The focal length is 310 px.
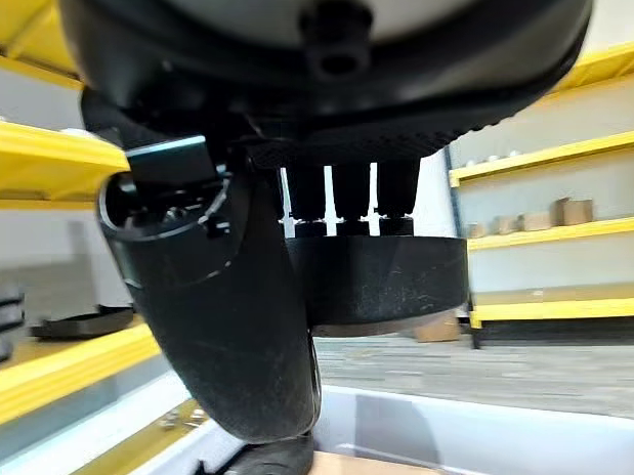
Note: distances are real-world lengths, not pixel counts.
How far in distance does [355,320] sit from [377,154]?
0.153 ft

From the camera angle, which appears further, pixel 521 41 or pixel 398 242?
pixel 398 242

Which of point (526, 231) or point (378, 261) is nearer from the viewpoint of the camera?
point (378, 261)

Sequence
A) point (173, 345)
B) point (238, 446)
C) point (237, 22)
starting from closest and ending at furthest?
point (237, 22), point (173, 345), point (238, 446)

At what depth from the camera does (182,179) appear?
0.062 metres

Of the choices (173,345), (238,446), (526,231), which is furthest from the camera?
(526,231)

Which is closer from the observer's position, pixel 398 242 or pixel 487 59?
pixel 487 59

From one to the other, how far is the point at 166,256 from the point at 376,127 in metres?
0.049

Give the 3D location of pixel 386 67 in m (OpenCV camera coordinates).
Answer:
(0.011, -0.027, 0.050)

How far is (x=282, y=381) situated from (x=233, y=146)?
0.057 meters

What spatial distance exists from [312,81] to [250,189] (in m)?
0.024

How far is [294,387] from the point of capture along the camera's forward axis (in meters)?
0.080

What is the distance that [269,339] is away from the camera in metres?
0.071

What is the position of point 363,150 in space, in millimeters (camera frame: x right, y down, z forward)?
(12, -22, 79)

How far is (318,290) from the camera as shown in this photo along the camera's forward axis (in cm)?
8.8

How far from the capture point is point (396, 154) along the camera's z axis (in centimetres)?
8.5

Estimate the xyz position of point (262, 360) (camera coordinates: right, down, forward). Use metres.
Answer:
(-0.013, 0.030, 0.072)

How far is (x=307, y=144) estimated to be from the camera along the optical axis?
0.068 meters

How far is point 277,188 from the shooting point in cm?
9.1

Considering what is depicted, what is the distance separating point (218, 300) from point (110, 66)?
4.5 centimetres

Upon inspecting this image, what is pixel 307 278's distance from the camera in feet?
0.293

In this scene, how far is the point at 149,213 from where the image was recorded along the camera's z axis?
0.063 meters
